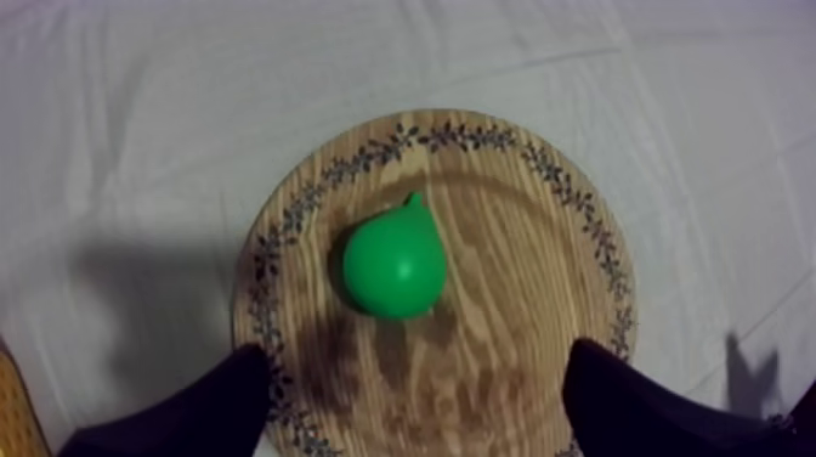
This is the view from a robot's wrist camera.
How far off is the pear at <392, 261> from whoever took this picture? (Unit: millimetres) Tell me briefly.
Maybe 306 mm.

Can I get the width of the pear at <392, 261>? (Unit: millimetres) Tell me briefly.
Close to 73 mm.

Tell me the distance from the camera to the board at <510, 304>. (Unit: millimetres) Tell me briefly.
Around 362 mm.

